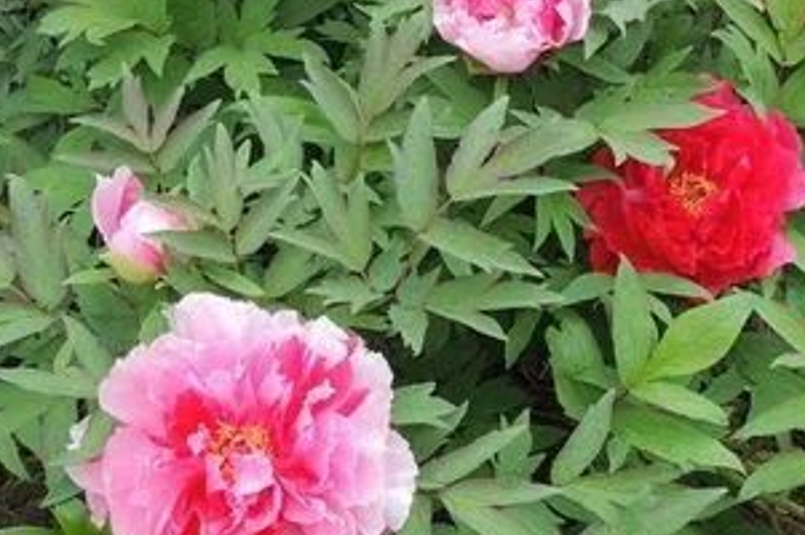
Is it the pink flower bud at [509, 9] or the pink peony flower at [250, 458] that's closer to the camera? the pink peony flower
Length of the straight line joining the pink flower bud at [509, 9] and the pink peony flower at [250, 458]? 37.2 cm
